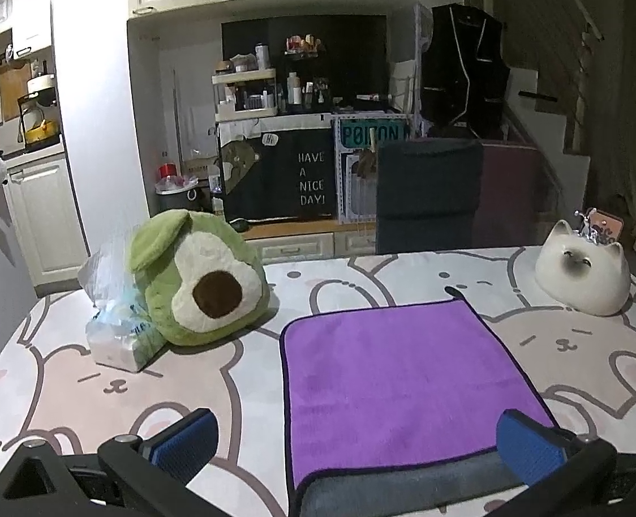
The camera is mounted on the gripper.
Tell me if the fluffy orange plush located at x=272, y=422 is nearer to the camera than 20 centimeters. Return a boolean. I can't answer that: there isn't a fluffy orange plush in the photo.
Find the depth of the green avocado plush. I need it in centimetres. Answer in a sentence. From the viewpoint of this photo, the green avocado plush is 53.9 centimeters away.
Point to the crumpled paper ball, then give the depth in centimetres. I can't tell, because I don't see any crumpled paper ball.
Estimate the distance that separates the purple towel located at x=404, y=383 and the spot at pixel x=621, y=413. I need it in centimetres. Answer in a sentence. The actual distance between the purple towel located at x=404, y=383 and the spot at pixel x=621, y=413 is close to 27.4 centimeters.
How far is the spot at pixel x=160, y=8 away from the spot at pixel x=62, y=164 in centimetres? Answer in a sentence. Measured point to point, the spot at pixel x=160, y=8 and the spot at pixel x=62, y=164 are 96.6 centimeters apart.
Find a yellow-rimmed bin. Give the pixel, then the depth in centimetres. I can't find the yellow-rimmed bin in this picture.
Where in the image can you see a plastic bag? x=117, y=320
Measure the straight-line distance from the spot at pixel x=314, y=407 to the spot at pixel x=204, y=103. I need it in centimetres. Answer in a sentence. The straight-line distance between the spot at pixel x=314, y=407 and the spot at pixel x=204, y=103 is 233.1 centimeters.
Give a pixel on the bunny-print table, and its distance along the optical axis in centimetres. x=74, y=400, 46.4 centimeters
